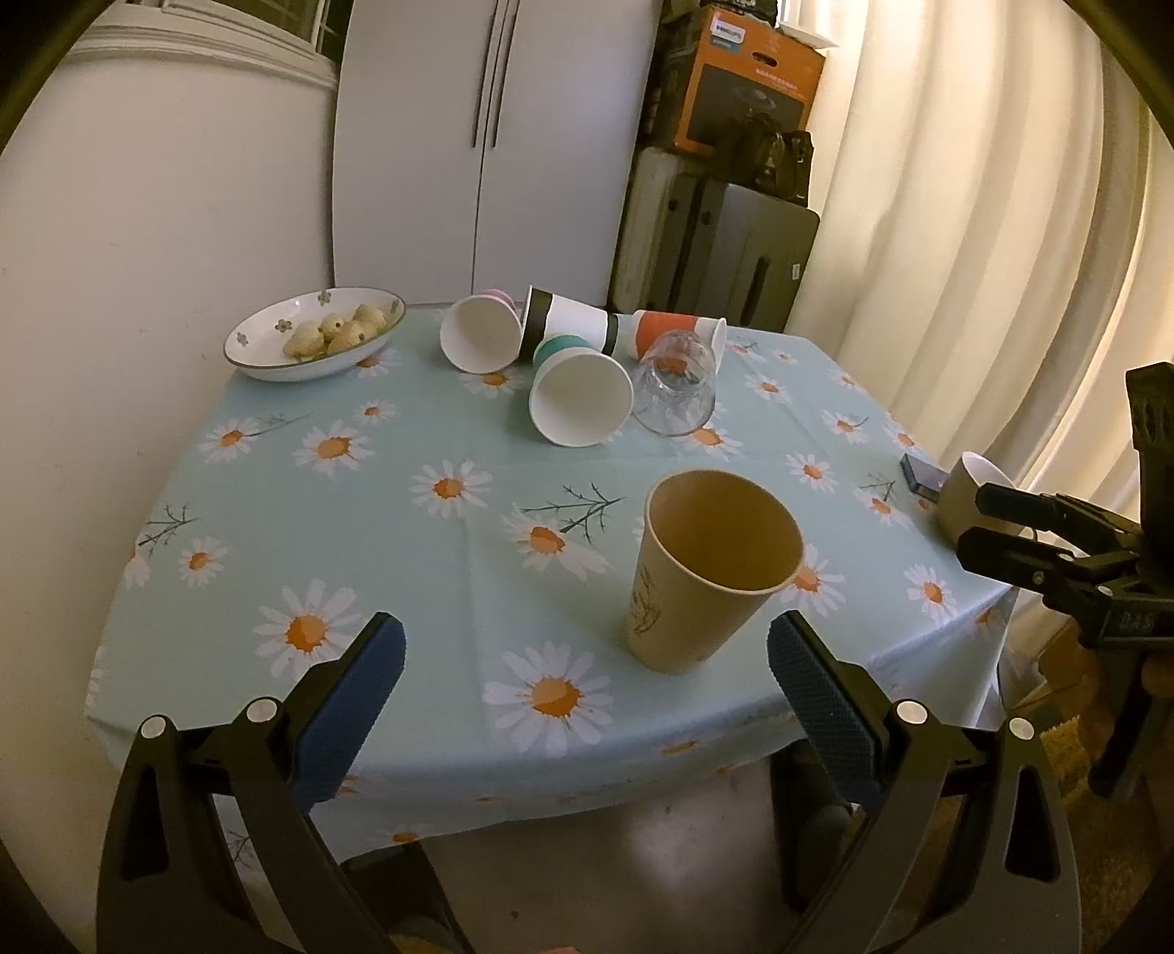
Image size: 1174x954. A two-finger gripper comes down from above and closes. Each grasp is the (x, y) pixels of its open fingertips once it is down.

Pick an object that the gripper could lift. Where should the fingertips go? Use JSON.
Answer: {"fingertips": [[525, 387], [637, 396]]}

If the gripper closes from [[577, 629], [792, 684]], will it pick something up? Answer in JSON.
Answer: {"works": false, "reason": "slips"}

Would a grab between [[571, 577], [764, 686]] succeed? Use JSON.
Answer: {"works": false, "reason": "slips"}

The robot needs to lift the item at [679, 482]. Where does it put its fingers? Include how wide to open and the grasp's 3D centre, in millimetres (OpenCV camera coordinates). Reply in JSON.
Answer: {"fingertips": [[619, 520], [791, 616]], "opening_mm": 90, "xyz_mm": [51, 34, 194]}

